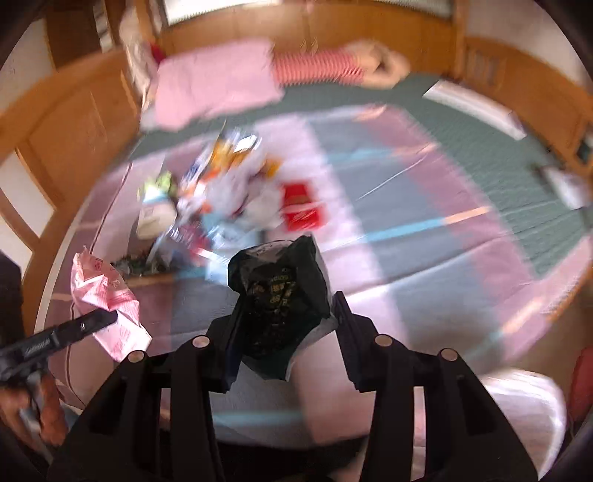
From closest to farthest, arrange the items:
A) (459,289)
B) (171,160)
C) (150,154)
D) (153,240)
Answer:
(459,289)
(153,240)
(171,160)
(150,154)

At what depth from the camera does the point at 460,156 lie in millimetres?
422

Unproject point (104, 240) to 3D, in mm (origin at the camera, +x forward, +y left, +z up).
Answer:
(382, 423, 2)

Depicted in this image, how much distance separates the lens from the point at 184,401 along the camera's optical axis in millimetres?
47

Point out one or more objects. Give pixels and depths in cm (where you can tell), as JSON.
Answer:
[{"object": "crumpled black-and-green wrapper", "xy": [281, 285], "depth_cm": 9.5}, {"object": "red box", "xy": [302, 207], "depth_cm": 33.4}, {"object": "white plastic bag", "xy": [519, 408]}, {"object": "red-striped plush toy", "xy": [318, 66], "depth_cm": 77.2}, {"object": "striped blanket", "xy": [426, 259], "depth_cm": 28.0}, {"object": "pink pillow", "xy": [215, 85], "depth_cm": 65.3}]

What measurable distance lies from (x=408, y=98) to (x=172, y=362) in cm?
98.0

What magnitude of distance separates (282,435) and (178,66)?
44.70 inches

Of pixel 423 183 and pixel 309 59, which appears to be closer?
pixel 423 183

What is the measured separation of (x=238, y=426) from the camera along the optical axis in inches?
7.40

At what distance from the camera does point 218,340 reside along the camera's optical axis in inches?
3.01

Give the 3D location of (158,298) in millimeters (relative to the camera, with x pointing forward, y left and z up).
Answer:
(289, 200, -85)

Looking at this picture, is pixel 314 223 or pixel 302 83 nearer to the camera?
pixel 314 223

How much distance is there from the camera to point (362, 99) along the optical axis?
658mm

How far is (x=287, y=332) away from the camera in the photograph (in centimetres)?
9.3

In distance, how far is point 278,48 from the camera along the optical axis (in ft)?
3.042

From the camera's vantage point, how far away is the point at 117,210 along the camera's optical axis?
0.437 metres

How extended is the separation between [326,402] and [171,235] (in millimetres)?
292

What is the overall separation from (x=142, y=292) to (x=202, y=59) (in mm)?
936
